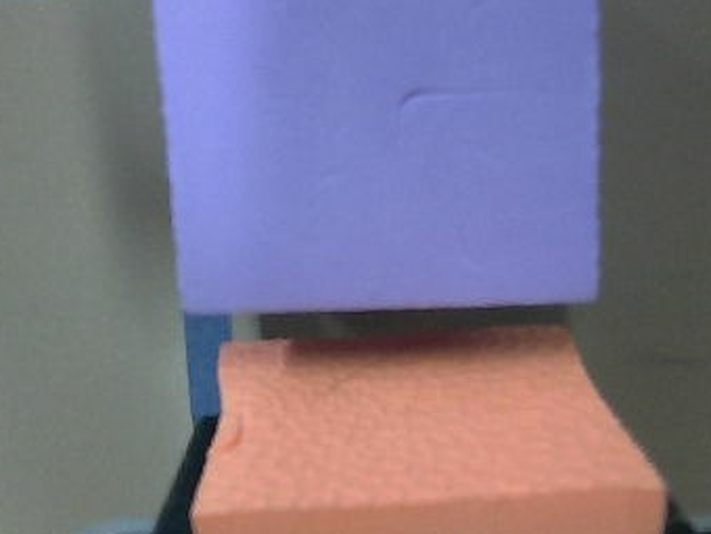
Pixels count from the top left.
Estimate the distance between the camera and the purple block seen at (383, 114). around 5.3 inches
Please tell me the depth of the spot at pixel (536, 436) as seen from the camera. around 5.0 inches
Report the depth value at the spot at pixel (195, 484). around 4.9 inches
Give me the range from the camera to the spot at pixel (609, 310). around 8.1 inches
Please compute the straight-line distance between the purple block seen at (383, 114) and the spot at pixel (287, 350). around 1.5 inches
